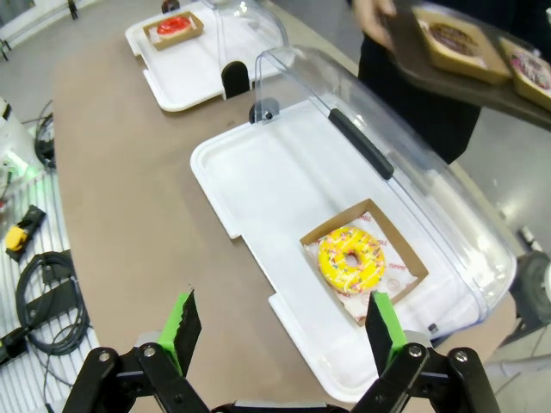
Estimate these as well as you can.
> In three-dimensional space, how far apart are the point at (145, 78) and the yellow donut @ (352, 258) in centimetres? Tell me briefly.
59.5 cm or so.
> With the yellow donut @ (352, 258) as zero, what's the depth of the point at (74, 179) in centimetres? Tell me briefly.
Around 9.7 cm deeper.
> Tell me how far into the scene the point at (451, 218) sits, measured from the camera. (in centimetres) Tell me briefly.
The depth is 26.6 cm.
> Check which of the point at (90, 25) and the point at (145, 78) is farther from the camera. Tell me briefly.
The point at (90, 25).
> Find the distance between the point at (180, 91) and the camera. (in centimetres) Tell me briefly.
Somewhere near 59.7 cm.
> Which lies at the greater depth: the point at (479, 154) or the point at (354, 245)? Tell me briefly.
The point at (479, 154) is the more distant one.
